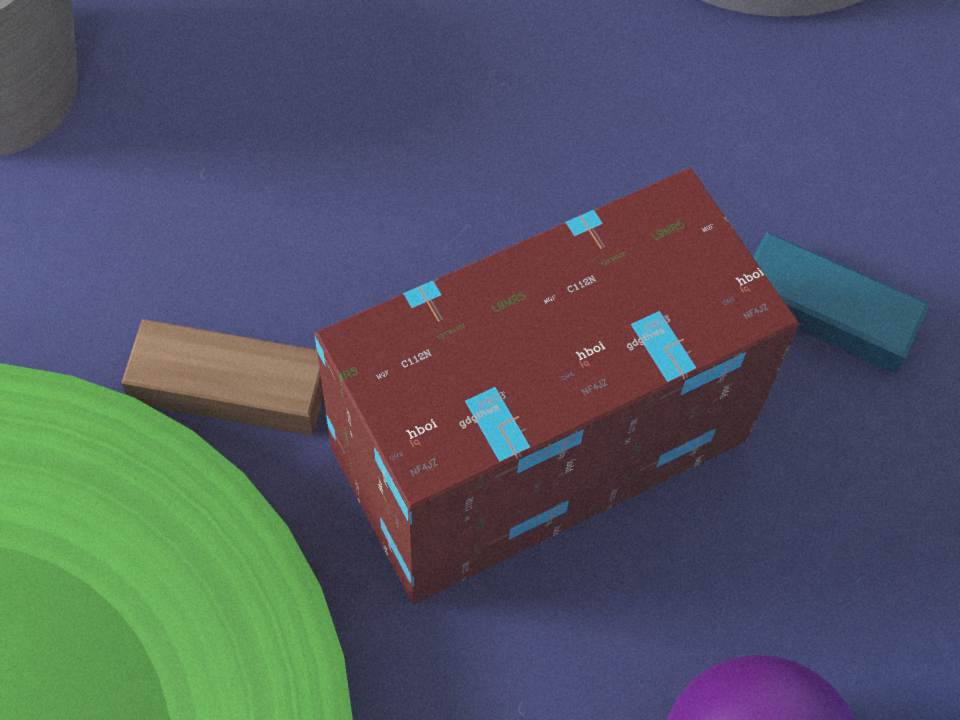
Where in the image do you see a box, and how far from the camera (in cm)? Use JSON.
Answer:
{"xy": [551, 380], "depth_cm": 42.8}

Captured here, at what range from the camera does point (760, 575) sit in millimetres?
492

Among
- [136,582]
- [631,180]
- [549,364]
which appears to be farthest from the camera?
[631,180]

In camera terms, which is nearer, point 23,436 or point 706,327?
point 706,327

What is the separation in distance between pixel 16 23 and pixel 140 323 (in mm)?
106

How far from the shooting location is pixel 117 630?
1.556ft

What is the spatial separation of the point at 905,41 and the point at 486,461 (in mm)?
279

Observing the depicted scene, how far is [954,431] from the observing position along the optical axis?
1.696 ft

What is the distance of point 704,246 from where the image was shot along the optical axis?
1.474 feet

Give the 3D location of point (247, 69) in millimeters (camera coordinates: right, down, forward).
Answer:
(-87, -108, 576)

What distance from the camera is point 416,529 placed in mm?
427

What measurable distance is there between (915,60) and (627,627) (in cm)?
25.2

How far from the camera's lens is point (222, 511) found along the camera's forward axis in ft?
1.565

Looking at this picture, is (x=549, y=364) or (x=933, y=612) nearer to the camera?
(x=549, y=364)

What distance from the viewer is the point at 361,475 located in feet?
1.535

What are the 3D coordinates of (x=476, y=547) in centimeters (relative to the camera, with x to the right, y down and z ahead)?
(-0.1, 5.7, 46.6)

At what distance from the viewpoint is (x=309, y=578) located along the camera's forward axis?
1.523 ft

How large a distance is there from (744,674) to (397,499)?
0.352ft
